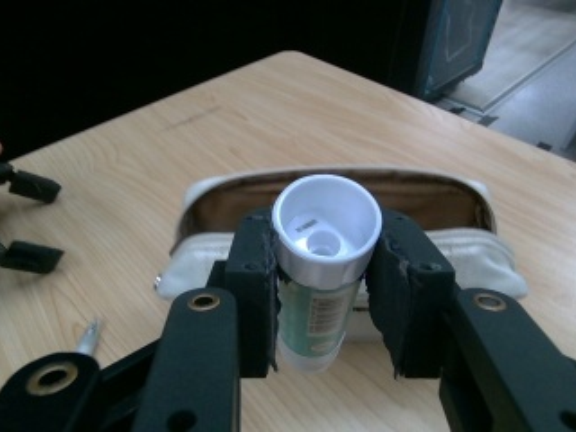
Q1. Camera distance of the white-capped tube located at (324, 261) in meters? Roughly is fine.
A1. 0.09 m

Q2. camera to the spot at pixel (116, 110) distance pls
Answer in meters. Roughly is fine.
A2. 1.13 m

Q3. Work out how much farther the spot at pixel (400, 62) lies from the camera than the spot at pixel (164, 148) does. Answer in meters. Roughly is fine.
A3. 0.95 m

